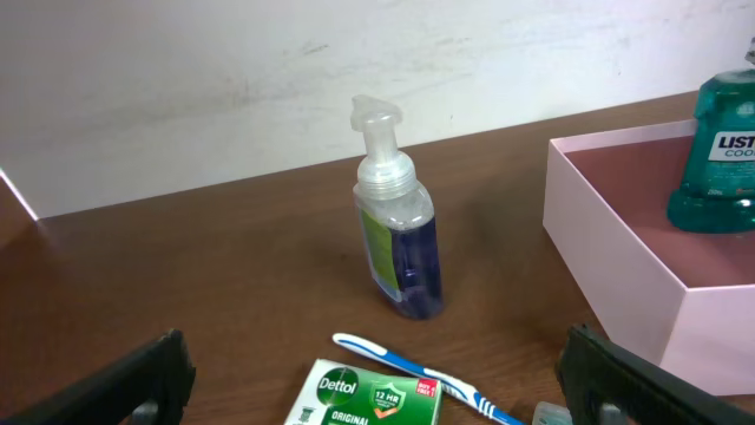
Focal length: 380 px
[request] Are the gripper fingertips closer than 70 cm to the teal bottle seen at (711, 204)? (yes/no)
[reply] yes
[request] How much more forward travel do the fingers need to be level with the soap box seen at (349, 396) (cm)? Use a full sentence.
[reply] Along the tool axis, the soap box seen at (349, 396) sits beyond the tool tip by 9.1 cm.
[request] hmm, the toothbrush seen at (352, 342)... left of my hand or right? Use a full sentence.
[reply] To reach the toothbrush seen at (352, 342), the hand has to go left.
[request] The soap box seen at (349, 396), left or right of the fingertips, and how much (cm)? Use a full sentence.
[reply] To line the gripper up with the soap box seen at (349, 396), it needs to move 1.7 cm to the left.
[request] How far must the fingertips go to be at the spray bottle seen at (392, 196) (cm)? Use a full sentence.
[reply] Right now, the spray bottle seen at (392, 196) is 16.8 cm from the gripper tips.
[request] Would the toothbrush seen at (352, 342) remain out ahead of the end effector after it moves 8 cm forward? (yes/no)
[reply] yes
